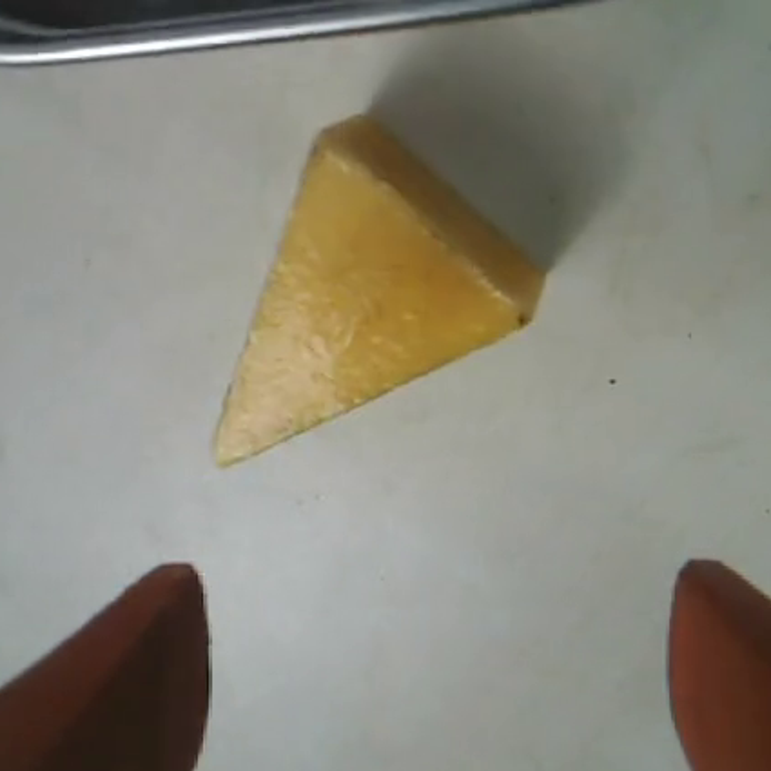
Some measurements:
Vertical misalignment, gripper frame, to the cheese at (367, 289): how much and which way, in centimeters? Digits only. Positive means down.
-3.4
Suppose you drive the end effector forward by 3.6 cm. Would you still come up short of the cheese at (367, 289)? Reply YES or NO.
YES
To center the gripper on the cheese at (367, 289), go left or right?
left
